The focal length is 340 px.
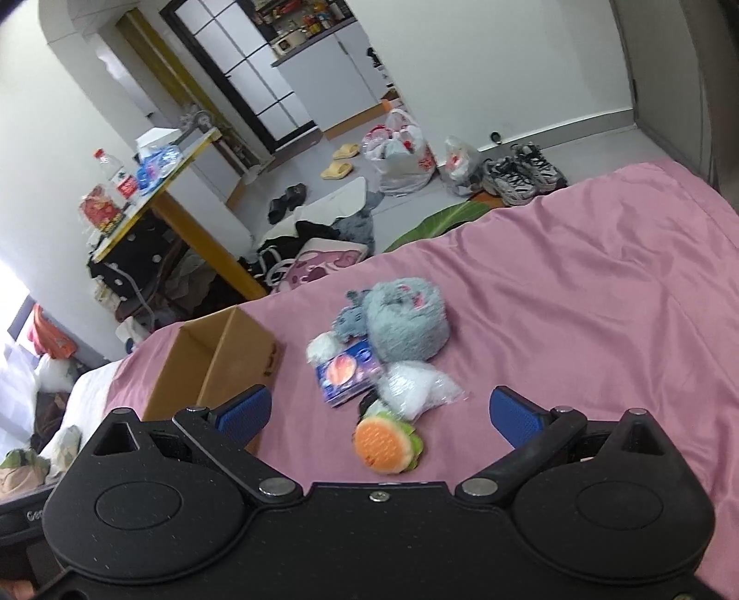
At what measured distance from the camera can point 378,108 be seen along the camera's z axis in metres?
2.155

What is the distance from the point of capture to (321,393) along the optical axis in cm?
38.3

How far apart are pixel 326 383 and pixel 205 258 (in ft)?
2.985

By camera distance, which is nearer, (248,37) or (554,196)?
(554,196)

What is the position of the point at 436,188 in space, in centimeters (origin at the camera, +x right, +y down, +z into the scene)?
(22.7, -47.0, 131.8)

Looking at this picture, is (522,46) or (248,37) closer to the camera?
(522,46)

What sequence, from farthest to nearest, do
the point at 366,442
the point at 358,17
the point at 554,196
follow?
the point at 358,17 > the point at 554,196 > the point at 366,442

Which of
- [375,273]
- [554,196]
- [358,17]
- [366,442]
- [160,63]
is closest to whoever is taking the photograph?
[366,442]

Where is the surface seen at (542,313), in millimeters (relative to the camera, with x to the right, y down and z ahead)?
(151, 7, 295)

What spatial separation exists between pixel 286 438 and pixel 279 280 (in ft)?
3.135

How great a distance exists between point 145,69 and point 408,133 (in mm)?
2710

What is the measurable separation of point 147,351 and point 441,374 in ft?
2.326

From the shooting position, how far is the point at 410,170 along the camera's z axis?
1297 mm

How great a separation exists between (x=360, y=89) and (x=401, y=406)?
237.9 cm

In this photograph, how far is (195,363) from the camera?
1.585 ft

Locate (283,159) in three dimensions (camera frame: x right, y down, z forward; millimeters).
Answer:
(-822, -1245, 2672)

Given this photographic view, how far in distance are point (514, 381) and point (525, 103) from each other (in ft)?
3.985

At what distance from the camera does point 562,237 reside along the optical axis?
12.60 inches

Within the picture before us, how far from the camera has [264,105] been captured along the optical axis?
2563mm

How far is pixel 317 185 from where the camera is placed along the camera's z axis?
193.2 cm

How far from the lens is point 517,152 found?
3.452 ft

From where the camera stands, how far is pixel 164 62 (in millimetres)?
2000
